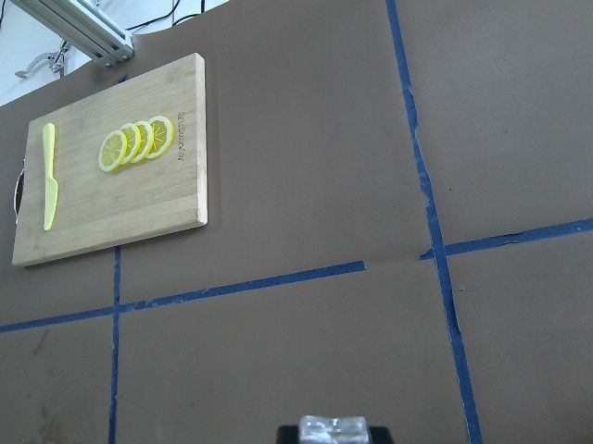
Input: Out of the point at (422, 210) and the point at (192, 39), which is closer in?
Output: The point at (422, 210)
Input: What's the as-the-crow-flies distance from the point at (192, 39) to the point at (548, 202) in m?
Output: 0.499 metres
Input: Tell me which of the point at (121, 228) and the point at (548, 202) is more distant from the lens.
Output: The point at (121, 228)
